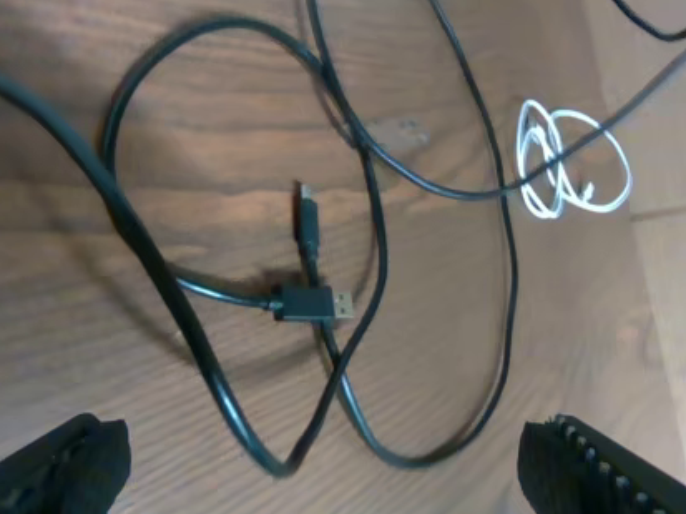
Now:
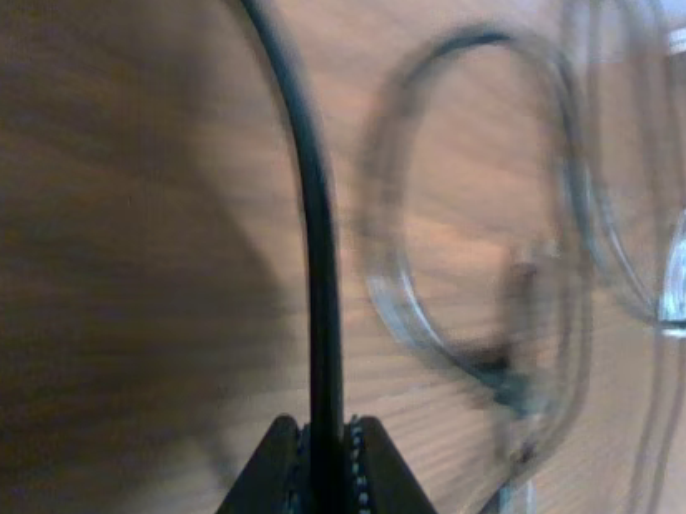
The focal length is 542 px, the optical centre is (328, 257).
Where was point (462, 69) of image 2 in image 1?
[165, 74]
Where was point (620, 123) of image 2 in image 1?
[385, 63]
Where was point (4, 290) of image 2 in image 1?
out of view
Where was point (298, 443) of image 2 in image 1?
on the gripper
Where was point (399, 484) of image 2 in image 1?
on the gripper
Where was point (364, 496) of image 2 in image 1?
on the gripper
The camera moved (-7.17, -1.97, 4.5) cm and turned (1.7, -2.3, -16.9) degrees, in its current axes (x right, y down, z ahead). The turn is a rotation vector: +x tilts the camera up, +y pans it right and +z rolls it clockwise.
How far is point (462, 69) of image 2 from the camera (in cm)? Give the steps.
Same point in image 1: (165, 74)
Lens distortion: small
With the camera's turn undone = (165, 74) rotated by (-1.7, 2.3, 16.9) degrees = (246, 58)
Disparity in x = 246 - 462 = -216 px
Pixels from centre = 246 - 328 = -82 px
Depth = (focal length * move right - pixels from centre * move ahead) / disparity = (542 * (-7.17) - (-82) * 4.5) / (-216) = (-3886.14 - (-369)) / (-216) = -3517.14 / (-216) = 16.3 cm
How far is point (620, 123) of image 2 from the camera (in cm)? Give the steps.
Same point in image 1: (385, 63)
Lens distortion: small
With the camera's turn undone = (385, 63) rotated by (-1.7, 2.3, 16.9) degrees = (458, 107)
Disparity in x = 458 - 620 = -162 px
Pixels from centre = 458 - 328 = 130 px
Depth = (focal length * move right - pixels from centre * move ahead) / disparity = (542 * (-7.17) - 130 * 4.5) / (-162) = (-3886.14 - 585) / (-162) = -4471.14 / (-162) = 27.6 cm
